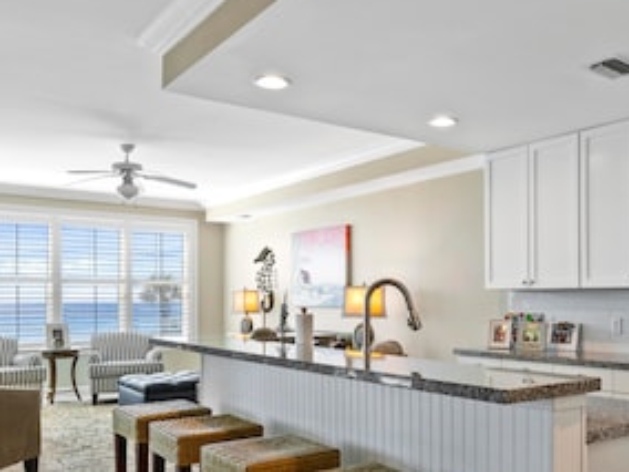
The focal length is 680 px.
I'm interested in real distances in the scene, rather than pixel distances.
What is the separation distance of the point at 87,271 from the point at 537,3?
771 centimetres

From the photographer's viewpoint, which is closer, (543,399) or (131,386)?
(543,399)

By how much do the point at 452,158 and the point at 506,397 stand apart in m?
3.99

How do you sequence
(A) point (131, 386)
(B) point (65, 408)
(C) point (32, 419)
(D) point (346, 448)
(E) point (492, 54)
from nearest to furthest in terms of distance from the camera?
(D) point (346, 448)
(E) point (492, 54)
(C) point (32, 419)
(A) point (131, 386)
(B) point (65, 408)

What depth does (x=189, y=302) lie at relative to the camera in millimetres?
9689

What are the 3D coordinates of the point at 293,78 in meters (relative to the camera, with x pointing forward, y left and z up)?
(3.35, 0.08, 0.74)

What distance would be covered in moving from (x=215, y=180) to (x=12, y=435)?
4488 mm

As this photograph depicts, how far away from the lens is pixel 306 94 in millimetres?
3577

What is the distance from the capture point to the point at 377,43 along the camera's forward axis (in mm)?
2873

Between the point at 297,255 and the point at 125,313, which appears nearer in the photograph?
the point at 297,255

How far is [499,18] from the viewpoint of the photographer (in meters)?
2.59

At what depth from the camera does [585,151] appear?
4.08 metres

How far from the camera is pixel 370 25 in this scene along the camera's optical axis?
106 inches

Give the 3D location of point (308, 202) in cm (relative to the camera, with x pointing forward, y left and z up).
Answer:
(749, 3, 34)

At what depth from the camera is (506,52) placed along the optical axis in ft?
9.53

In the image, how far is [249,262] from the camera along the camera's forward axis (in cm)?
903

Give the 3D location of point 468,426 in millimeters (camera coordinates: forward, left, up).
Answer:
(1920, -459, -566)

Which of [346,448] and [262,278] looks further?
[262,278]

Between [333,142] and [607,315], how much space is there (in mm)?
2943

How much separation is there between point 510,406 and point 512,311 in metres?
3.20

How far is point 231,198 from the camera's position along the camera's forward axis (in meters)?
9.05

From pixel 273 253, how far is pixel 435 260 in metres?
3.08

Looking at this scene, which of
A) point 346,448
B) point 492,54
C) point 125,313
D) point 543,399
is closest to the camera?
point 543,399
